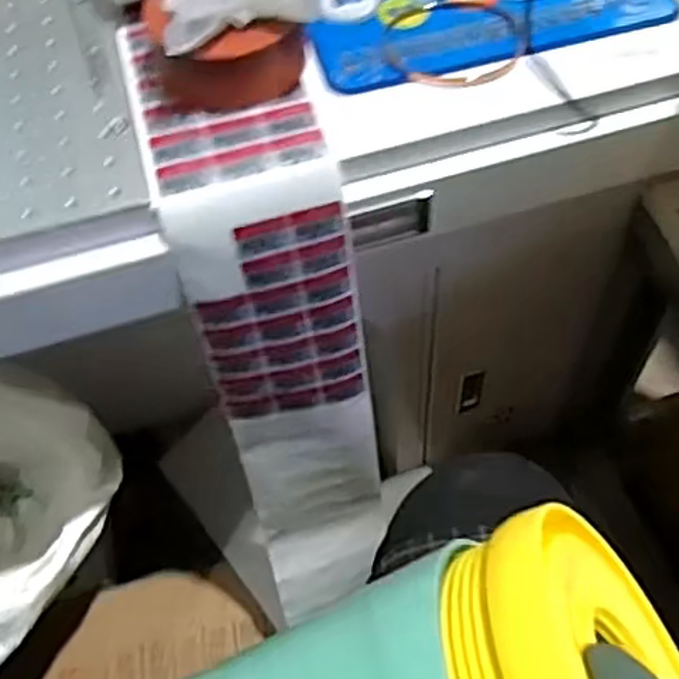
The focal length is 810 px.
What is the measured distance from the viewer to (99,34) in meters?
0.543

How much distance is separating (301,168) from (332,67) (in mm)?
86

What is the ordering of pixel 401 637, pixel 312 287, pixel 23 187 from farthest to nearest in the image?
pixel 312 287 > pixel 23 187 > pixel 401 637

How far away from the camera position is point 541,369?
841 millimetres

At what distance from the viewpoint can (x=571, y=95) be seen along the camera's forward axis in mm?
499

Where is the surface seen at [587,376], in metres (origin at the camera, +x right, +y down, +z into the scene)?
(0.262, 0.038, 0.850)

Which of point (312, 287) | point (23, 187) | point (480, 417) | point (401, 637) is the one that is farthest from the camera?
point (480, 417)

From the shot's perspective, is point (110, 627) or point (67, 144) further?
point (110, 627)

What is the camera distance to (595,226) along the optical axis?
64.9cm

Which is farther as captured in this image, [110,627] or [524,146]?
[110,627]

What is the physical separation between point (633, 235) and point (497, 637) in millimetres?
494

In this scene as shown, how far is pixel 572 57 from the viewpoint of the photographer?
50.6 cm

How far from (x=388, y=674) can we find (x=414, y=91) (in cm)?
36.7

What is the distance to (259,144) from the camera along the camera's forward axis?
0.492 metres

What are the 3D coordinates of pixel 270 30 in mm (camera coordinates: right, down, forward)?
(-43, -191, 484)

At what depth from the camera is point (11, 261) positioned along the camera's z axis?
46.5 cm

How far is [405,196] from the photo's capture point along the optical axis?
1.687 ft

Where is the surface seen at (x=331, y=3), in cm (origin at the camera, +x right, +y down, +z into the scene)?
(-0.6, -23.8, 55.2)

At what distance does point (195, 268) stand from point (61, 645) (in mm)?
575

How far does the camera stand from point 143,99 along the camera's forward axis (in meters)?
0.516

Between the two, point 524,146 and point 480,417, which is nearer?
point 524,146

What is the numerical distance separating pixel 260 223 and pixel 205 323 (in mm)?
88

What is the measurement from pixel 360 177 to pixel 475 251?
162 millimetres
